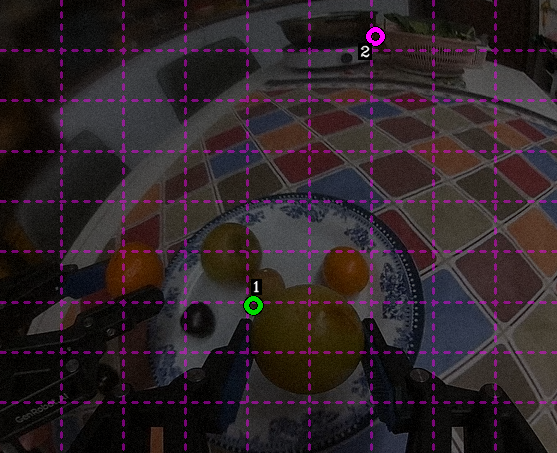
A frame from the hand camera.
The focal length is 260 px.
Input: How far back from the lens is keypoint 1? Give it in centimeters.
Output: approximately 19.6 cm
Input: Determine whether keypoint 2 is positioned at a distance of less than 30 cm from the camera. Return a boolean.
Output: false
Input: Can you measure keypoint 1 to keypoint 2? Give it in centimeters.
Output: approximately 69.2 cm
